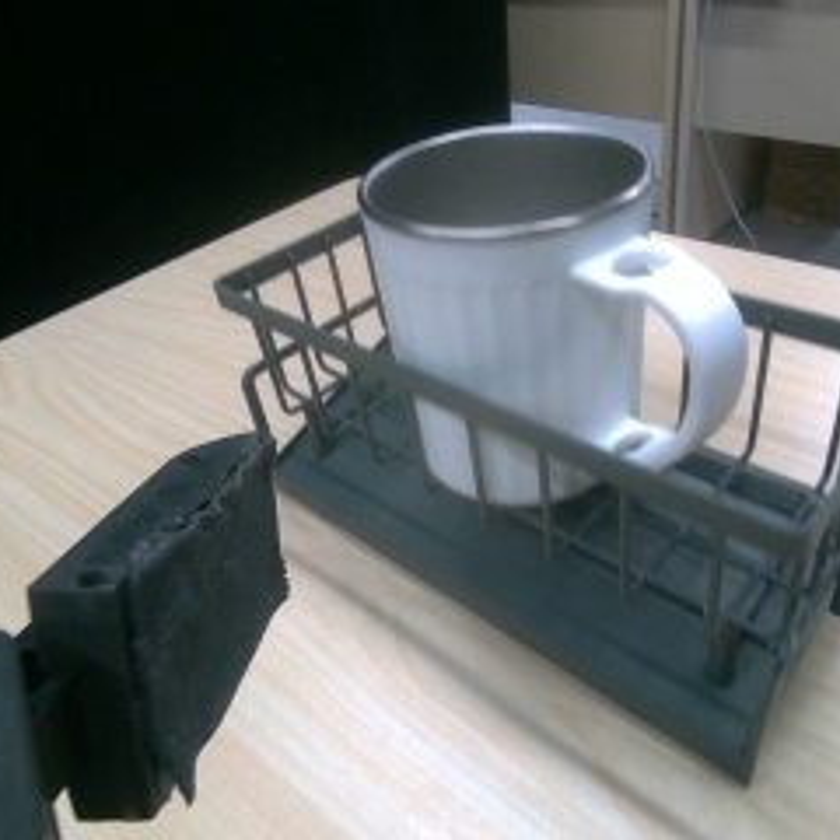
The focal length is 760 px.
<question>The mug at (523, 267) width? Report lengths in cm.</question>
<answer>12.2 centimeters, roughly.</answer>
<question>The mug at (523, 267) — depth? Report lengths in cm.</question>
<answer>It's roughly 19.6 centimeters from the lens.</answer>
